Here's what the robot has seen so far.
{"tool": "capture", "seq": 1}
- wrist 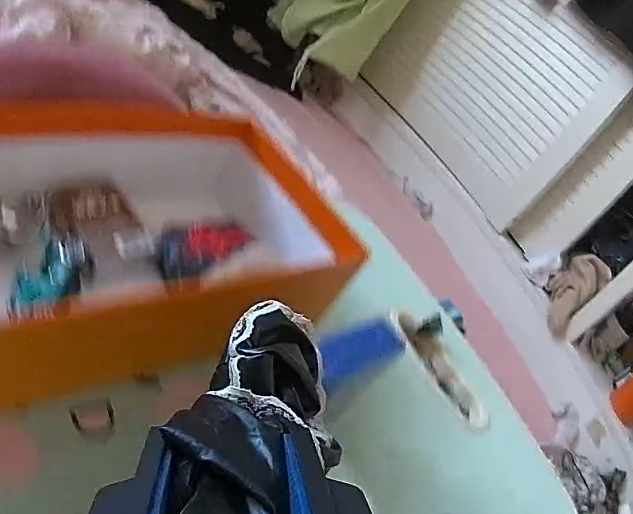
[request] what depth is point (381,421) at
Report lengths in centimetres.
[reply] 28.1 cm.
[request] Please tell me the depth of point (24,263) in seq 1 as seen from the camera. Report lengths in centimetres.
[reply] 21.5 cm.
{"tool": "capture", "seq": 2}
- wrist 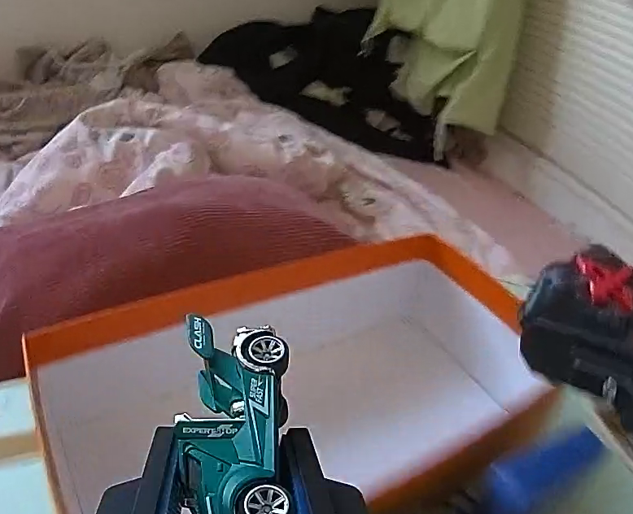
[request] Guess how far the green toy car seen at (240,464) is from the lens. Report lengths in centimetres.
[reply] 10.1 cm.
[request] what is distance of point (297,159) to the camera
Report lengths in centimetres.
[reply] 66.3 cm.
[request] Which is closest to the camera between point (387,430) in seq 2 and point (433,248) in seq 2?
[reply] Point (387,430) in seq 2.
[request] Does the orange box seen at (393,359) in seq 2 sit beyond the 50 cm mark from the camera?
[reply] No.
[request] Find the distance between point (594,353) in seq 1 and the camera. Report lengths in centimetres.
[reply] 90.6 cm.
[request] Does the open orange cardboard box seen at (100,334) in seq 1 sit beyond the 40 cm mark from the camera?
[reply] No.
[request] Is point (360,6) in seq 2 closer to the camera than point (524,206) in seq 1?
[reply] No.
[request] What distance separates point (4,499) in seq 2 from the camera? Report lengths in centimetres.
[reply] 17.7 cm.
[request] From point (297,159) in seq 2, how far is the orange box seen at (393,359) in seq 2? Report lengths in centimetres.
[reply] 43.0 cm.
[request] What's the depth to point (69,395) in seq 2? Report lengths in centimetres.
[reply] 20.1 cm.
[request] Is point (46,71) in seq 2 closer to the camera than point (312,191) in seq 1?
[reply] No.
